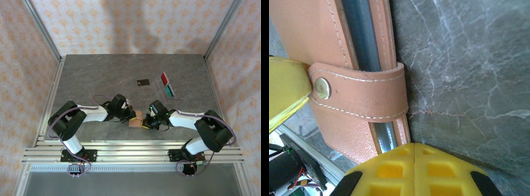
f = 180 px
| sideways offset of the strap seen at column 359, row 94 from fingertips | 22 millimeters to the left |
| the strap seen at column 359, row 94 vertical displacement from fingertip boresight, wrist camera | 39 millimeters up |
